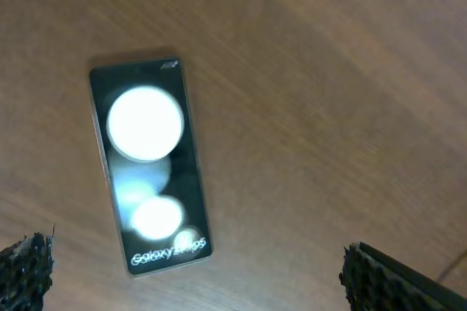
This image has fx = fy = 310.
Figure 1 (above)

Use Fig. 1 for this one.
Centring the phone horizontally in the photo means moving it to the right.
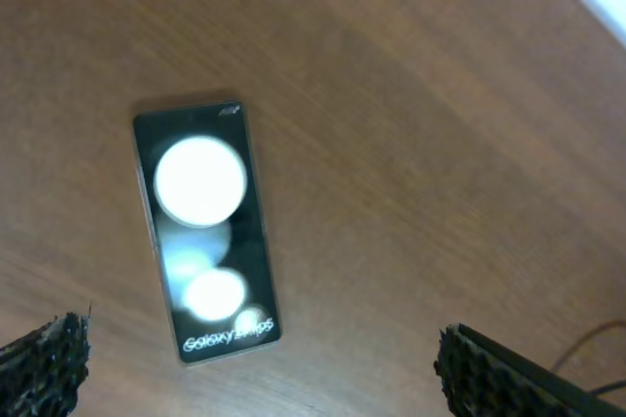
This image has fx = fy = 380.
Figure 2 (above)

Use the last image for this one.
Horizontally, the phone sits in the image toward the left.
